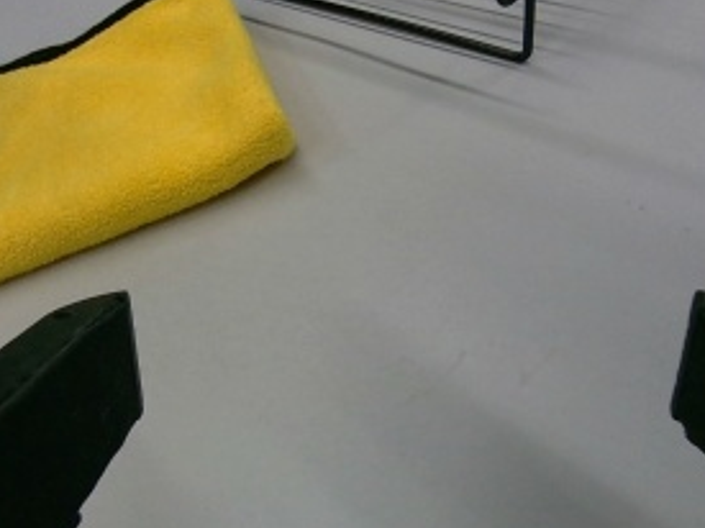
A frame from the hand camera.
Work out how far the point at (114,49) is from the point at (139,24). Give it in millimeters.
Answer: 18 millimeters
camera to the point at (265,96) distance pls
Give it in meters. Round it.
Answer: 0.22 meters
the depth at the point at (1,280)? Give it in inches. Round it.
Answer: 9 inches
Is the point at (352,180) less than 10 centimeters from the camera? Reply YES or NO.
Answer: NO
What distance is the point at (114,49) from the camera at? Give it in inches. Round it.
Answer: 11 inches
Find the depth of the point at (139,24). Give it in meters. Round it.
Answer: 0.28 meters
